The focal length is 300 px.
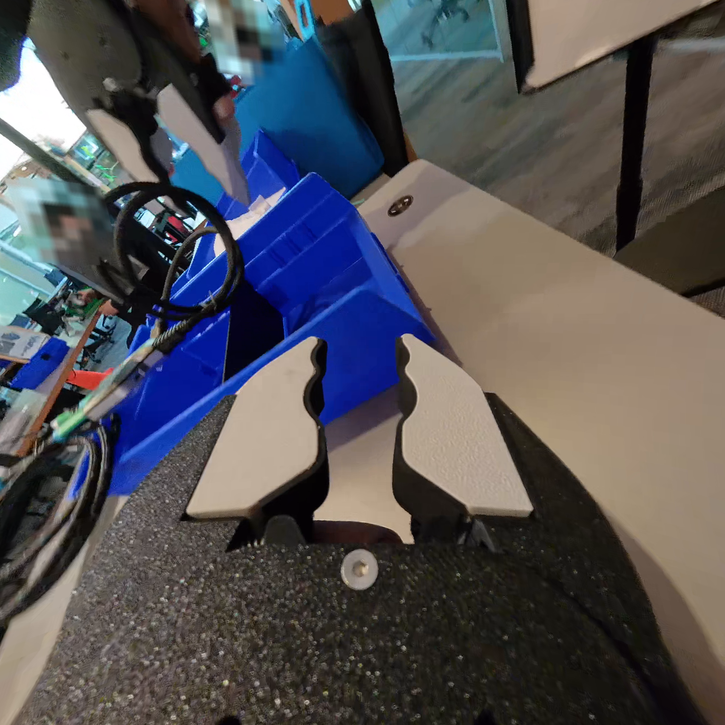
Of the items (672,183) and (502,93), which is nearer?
(672,183)

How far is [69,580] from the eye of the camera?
366 millimetres

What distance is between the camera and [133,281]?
231 mm

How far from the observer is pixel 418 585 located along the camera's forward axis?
0.157 feet

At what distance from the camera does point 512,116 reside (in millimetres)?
1840

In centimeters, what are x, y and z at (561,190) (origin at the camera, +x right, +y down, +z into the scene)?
(88.4, -76.4, 135.0)

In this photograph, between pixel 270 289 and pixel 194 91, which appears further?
pixel 270 289

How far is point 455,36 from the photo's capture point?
3000mm

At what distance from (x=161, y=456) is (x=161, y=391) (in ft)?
0.457

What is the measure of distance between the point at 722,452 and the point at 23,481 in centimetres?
43.2

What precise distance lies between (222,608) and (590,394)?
0.194 metres

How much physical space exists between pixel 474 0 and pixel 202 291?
4642 millimetres

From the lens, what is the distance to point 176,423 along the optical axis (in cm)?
19.7

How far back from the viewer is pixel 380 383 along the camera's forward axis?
9.30 inches

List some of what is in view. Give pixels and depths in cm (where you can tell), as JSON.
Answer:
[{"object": "grey table", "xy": [549, 333], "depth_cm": 19.8}, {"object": "blue bins", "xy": [313, 243], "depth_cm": 33.9}, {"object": "green-ended connector", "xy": [78, 415], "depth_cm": 23.6}, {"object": "cable coil", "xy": [231, 251]}]

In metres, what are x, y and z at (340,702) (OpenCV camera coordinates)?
(-0.003, 0.042, 0.038)

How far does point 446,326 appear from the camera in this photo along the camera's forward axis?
0.814 ft

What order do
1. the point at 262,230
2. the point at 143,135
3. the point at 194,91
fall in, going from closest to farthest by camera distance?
the point at 194,91, the point at 143,135, the point at 262,230
